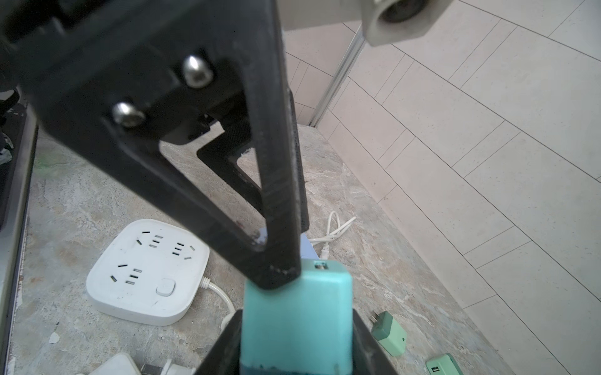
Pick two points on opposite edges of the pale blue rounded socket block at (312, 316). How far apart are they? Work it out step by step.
Physical size ≈ 3.9 cm
Edges: (242, 316), (352, 316)
Size in pixels = 352 - 242 = 110 px
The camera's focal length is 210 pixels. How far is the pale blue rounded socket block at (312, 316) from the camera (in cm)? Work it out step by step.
Distance from the camera = focal length * physical size / size in pixels = 210 * 3.9 / 110 = 7.4 cm
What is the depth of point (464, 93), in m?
0.517
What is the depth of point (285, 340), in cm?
7.3
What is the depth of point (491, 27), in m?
0.477
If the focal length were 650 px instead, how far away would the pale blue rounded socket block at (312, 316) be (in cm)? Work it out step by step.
Distance from the camera = focal length * physical size / size in pixels = 650 * 3.9 / 110 = 23.0 cm
